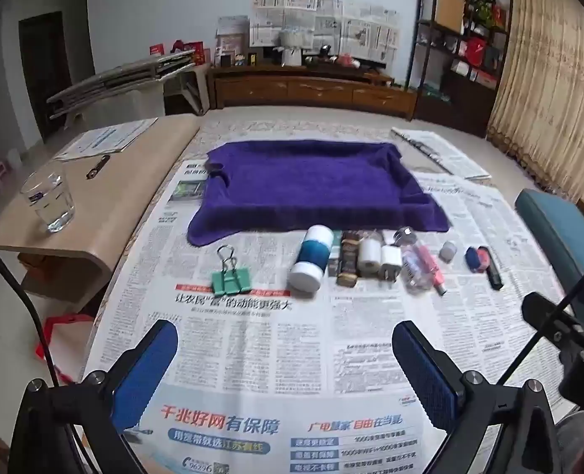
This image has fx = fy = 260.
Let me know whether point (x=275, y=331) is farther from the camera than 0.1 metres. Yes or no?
Yes
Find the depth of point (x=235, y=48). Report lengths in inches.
74.1 inches
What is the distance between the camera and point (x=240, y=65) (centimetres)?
175.8 centimetres
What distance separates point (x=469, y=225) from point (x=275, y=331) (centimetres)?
38.2 centimetres
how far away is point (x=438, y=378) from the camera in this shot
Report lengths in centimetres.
6.5 centimetres
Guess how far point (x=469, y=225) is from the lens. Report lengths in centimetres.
38.2 centimetres
